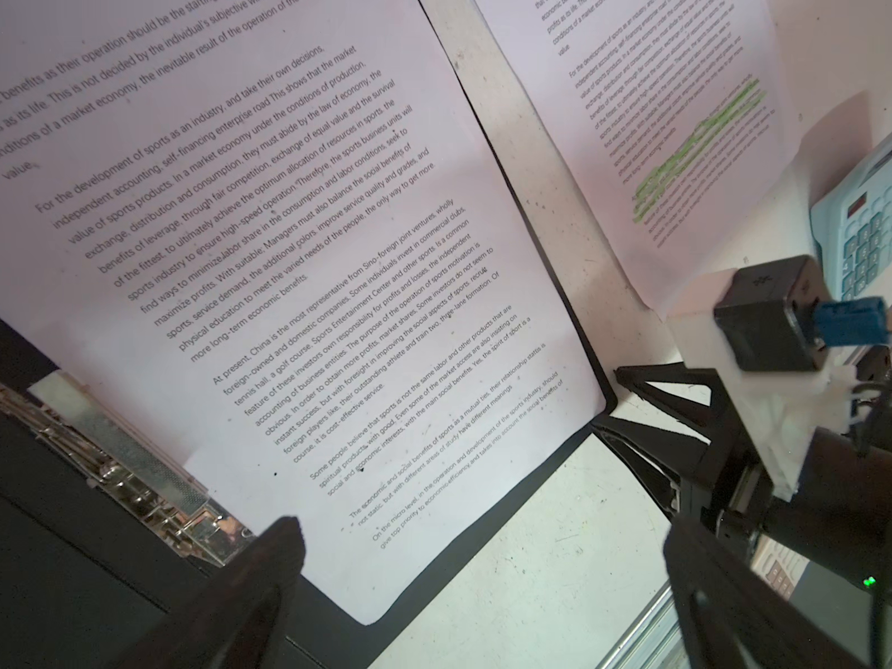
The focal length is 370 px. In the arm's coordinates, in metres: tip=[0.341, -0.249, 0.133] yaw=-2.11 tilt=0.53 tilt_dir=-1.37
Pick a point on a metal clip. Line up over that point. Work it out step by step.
Metal clip: pixel (113, 464)
Where the gripper would land: (385, 404)
Error right in the picture ≈ -0.115 m
Error up in the picture ≈ -0.009 m
Picture right, in the arm's axes = (cos(yaw), sin(yaw)) = (cos(-2.11), sin(-2.11)) = (-0.513, -0.858)
Picture up, in the arm's axes = (-sin(yaw), cos(yaw)) = (0.858, -0.513)
Move = error right × picture right + error up × picture up = -0.115 × (-0.513, -0.858) + (-0.009) × (0.858, -0.513) = (0.051, 0.103) m
New position = tip + move = (0.341, -0.249) + (0.051, 0.103) = (0.392, -0.146) m
Distance to move = √(0.051² + 0.103²) = 0.115 m
Lined up before the move (within 0.02 m)? 0.115 ≥ 0.02, so no
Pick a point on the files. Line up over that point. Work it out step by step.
Files: pixel (286, 232)
Where the gripper would land: (385, 404)
Error right in the picture ≈ -0.044 m
Error up in the picture ≈ 0.083 m
Picture right, in the arm's axes = (cos(yaw), sin(yaw)) = (cos(-2.11), sin(-2.11)) = (-0.513, -0.858)
Picture up, in the arm's axes = (-sin(yaw), cos(yaw)) = (0.858, -0.513)
Move = error right × picture right + error up × picture up = -0.044 × (-0.513, -0.858) + 0.083 × (0.858, -0.513) = (0.094, -0.005) m
New position = tip + move = (0.341, -0.249) + (0.094, -0.005) = (0.435, -0.254) m
Distance to move = √(0.094² + (-0.005)²) = 0.094 m
Lined up before the move (within 0.02 m)? 0.094 ≥ 0.02, so no
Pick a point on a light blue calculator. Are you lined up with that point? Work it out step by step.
Light blue calculator: pixel (866, 232)
Where the gripper would land: (385, 404)
Error right in the picture ≈ 0.426 m
Error up in the picture ≈ 0.101 m
Picture right, in the arm's axes = (cos(yaw), sin(yaw)) = (cos(-2.11), sin(-2.11)) = (-0.513, -0.858)
Picture up, in the arm's axes = (-sin(yaw), cos(yaw)) = (0.858, -0.513)
Move = error right × picture right + error up × picture up = 0.426 × (-0.513, -0.858) + 0.101 × (0.858, -0.513) = (-0.132, -0.417) m
New position = tip + move = (0.341, -0.249) + (-0.132, -0.417) = (0.209, -0.666) m
Distance to move = √((-0.132)² + (-0.417)²) = 0.437 m
Lined up (within 0.02 m)? 0.437 ≥ 0.02, so no
